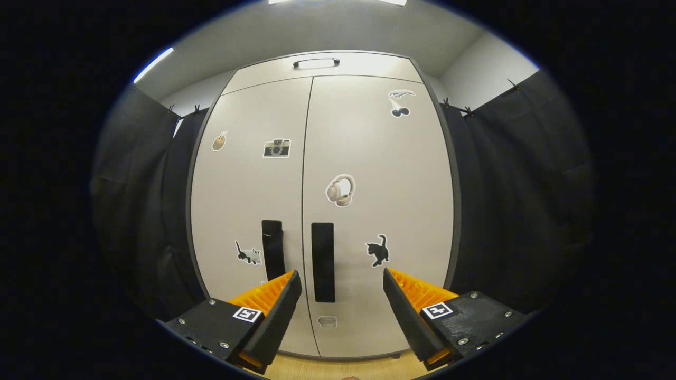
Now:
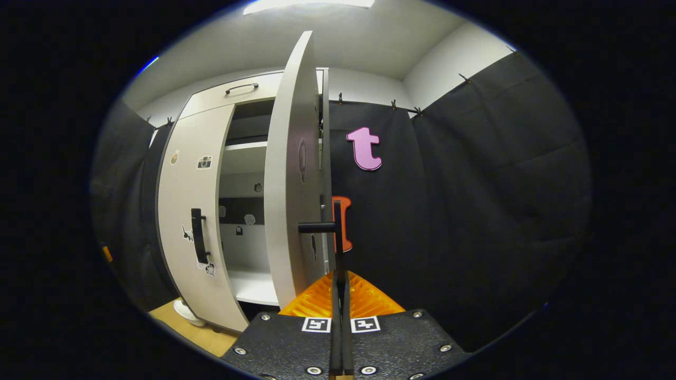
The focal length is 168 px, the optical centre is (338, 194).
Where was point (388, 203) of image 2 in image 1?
hidden
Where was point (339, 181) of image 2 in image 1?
hidden
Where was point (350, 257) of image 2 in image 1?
hidden
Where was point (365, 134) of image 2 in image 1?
hidden
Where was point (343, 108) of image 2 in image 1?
hidden
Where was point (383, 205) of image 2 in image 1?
hidden
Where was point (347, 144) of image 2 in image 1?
hidden
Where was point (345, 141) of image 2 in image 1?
hidden
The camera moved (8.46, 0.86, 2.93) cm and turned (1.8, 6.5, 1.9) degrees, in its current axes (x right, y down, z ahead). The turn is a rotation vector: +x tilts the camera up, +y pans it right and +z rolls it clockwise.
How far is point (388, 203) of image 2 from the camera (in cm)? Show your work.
Same point in image 1: hidden, so can't triangulate
Estimated depth ≈ 81.8 cm
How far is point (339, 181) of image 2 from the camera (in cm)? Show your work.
Same point in image 1: hidden, so can't triangulate
Estimated depth ≈ 79.8 cm
